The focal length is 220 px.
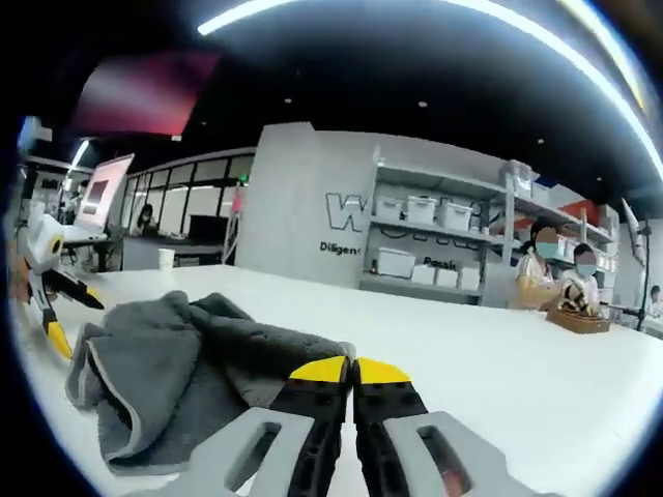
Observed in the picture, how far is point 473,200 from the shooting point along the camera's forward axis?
2491 millimetres

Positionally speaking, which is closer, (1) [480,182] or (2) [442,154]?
(1) [480,182]

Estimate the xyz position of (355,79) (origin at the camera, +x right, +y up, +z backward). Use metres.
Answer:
(0.137, 1.981, -1.837)

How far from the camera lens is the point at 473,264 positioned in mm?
2236

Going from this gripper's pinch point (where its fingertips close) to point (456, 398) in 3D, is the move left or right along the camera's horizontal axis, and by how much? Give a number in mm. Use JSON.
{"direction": "right", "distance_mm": 143}

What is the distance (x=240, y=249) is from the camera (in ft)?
9.016

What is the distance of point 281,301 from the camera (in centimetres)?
61.9

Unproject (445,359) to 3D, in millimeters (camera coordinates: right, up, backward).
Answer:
(195, -194, -354)

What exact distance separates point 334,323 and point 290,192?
2.540 meters

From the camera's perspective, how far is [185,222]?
3.636m

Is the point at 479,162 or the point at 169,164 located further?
the point at 169,164

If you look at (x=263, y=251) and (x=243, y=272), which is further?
(x=263, y=251)

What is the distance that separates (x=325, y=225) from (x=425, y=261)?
132.4 centimetres

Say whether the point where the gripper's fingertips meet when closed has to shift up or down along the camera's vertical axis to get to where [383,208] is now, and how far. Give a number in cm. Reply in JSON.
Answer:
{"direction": "up", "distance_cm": 56.0}

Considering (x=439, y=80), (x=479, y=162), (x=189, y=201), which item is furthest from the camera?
(x=189, y=201)

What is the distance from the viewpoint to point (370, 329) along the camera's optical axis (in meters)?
0.491

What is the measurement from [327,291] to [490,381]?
0.687 m

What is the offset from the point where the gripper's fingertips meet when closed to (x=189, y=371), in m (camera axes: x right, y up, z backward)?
(-0.178, -0.067, -0.043)

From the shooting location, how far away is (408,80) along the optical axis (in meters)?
1.692

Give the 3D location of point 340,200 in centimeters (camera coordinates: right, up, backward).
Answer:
(-4.0, 73.3, -273.9)

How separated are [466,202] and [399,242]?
1.094 m

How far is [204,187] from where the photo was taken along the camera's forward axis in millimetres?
3572

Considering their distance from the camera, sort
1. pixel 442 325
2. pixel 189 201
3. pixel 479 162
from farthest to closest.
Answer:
pixel 189 201 → pixel 479 162 → pixel 442 325

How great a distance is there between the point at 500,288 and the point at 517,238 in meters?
1.621

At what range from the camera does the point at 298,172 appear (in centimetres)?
273.1

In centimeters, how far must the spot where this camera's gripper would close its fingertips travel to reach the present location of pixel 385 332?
38.5

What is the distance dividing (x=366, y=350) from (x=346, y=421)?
19.9 centimetres
